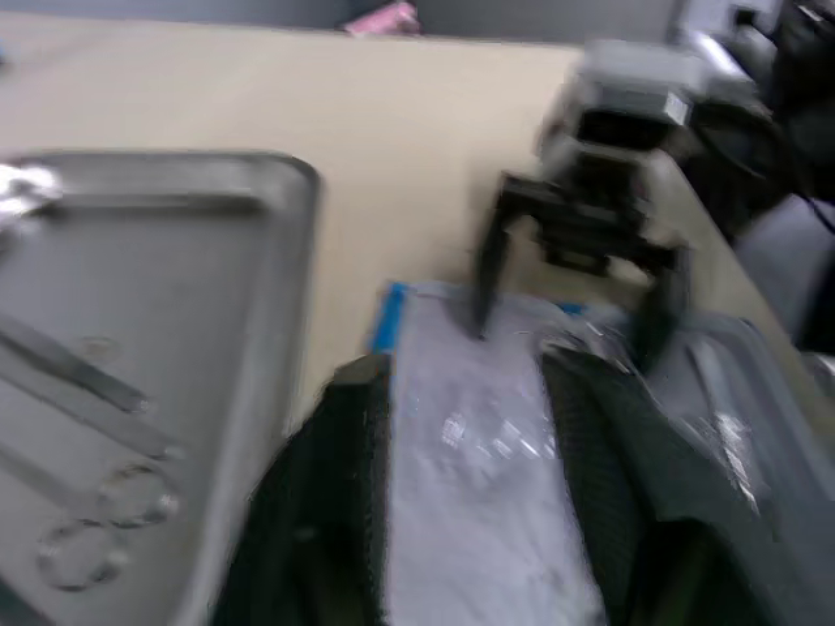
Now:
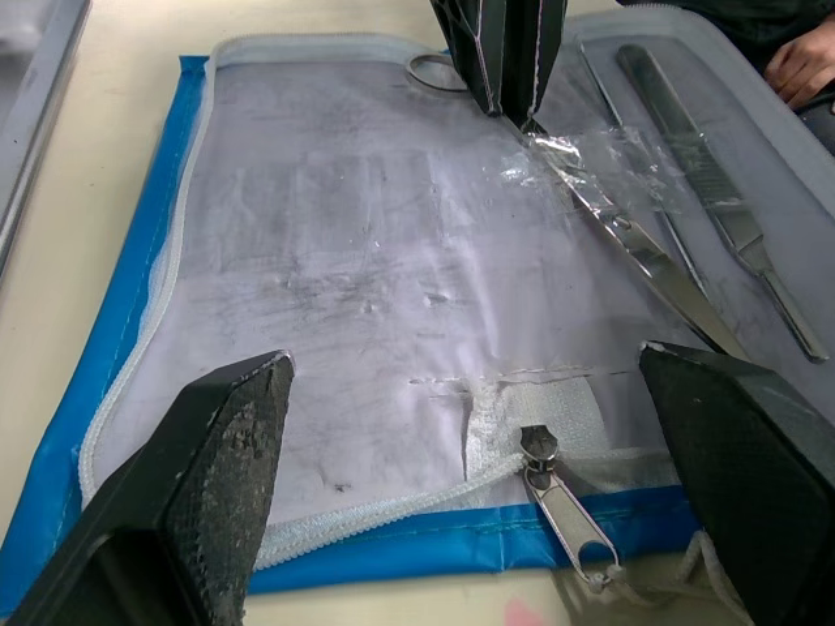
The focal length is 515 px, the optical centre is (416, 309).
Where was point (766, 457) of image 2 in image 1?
on the gripper
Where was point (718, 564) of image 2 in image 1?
on the gripper
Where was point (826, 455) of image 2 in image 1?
on the gripper
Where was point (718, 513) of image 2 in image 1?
on the gripper
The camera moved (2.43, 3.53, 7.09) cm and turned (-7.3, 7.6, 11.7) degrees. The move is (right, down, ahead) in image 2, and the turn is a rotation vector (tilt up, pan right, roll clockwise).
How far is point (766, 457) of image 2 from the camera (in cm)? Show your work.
Match in image 1: it moves with the camera, so can't triangulate
Estimated depth ≈ 6.4 cm
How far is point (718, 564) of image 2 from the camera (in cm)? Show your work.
Match in image 1: it moves with the camera, so can't triangulate
Estimated depth ≈ 7.4 cm
